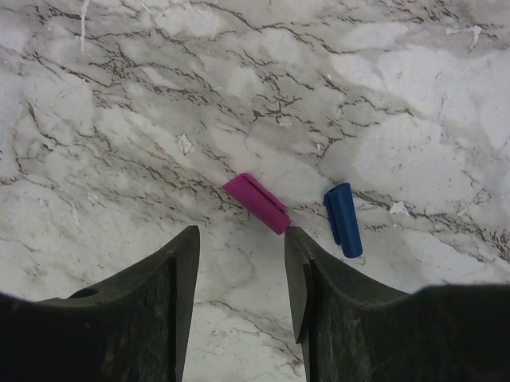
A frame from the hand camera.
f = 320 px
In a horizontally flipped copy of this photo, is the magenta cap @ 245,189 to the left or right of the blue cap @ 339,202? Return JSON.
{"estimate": "right"}
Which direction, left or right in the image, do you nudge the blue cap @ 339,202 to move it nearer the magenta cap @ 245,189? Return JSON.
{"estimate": "left"}
